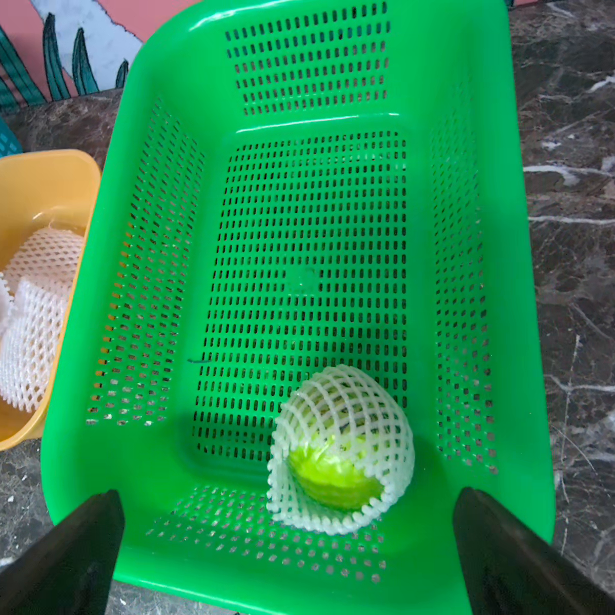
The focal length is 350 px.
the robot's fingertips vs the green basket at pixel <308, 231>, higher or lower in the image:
lower
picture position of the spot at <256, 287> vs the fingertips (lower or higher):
higher
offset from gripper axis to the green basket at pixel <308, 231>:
right: 21 mm, then up: 13 mm
